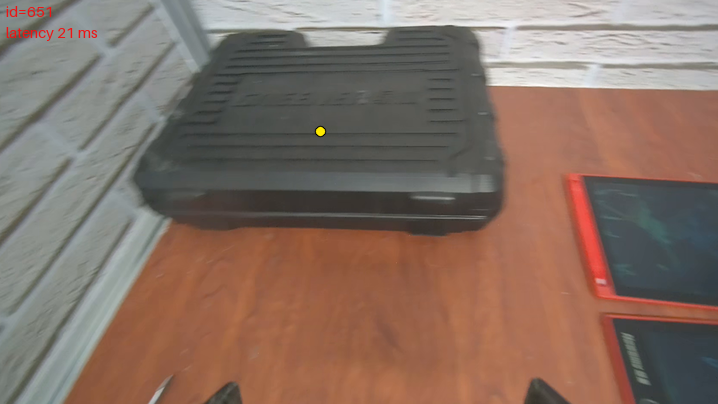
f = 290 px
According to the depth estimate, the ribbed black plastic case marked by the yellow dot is 29.4 cm from the camera.
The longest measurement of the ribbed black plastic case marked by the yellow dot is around 35.1 cm.
